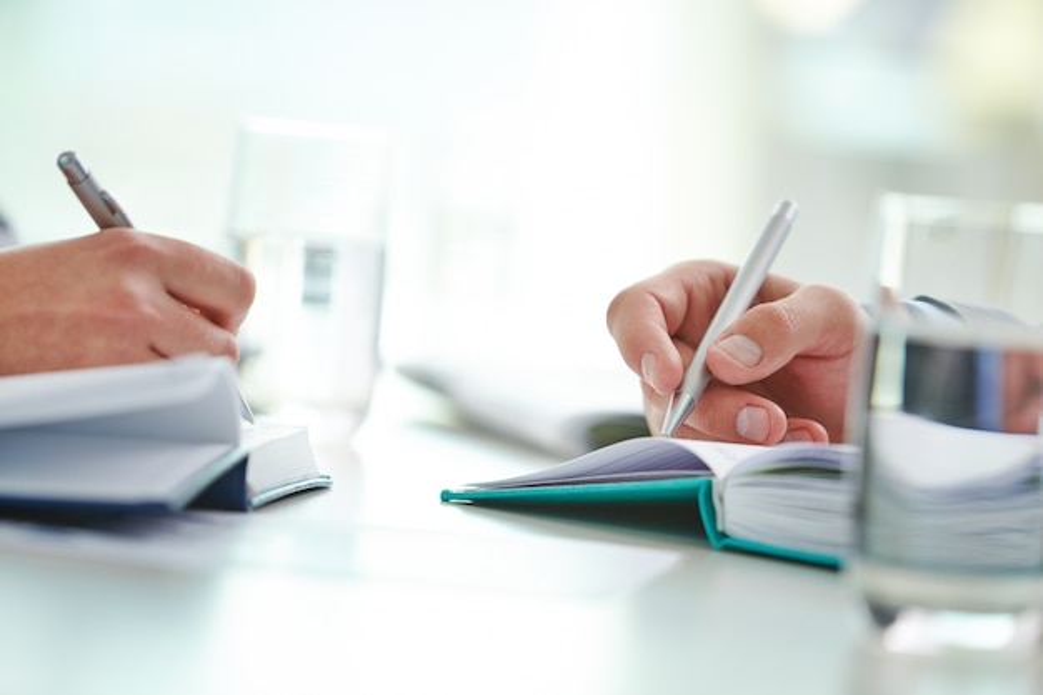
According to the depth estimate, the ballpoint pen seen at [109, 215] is 82 centimeters from the camera.
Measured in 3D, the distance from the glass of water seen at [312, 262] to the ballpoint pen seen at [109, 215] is 14 centimeters.
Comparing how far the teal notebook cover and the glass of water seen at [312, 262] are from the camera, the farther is the glass of water.
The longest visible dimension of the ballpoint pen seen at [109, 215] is 13 centimeters.
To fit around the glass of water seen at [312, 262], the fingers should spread 7 centimeters.
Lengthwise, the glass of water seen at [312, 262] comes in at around 14 centimeters.
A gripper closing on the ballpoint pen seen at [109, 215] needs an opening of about 1 centimeter.
